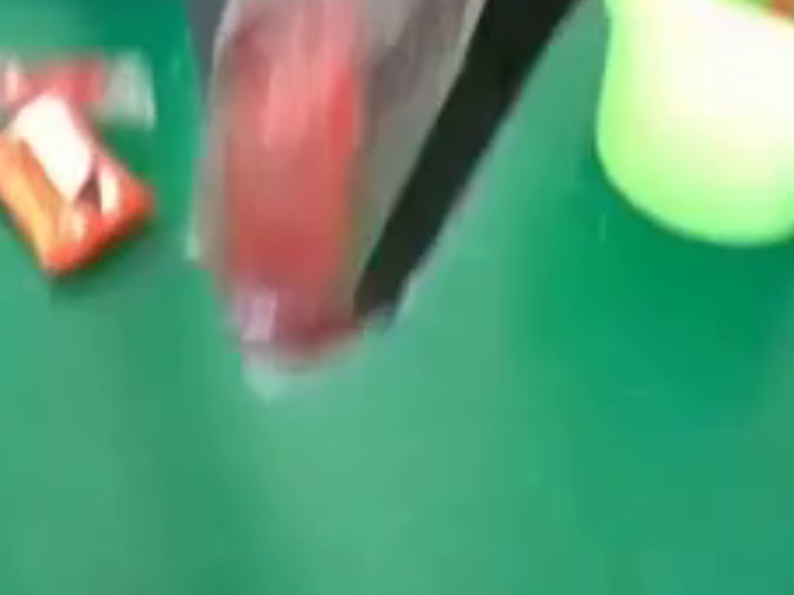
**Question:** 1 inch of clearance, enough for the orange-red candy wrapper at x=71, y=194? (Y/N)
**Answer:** N

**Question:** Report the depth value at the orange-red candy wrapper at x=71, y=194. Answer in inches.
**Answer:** 17.6

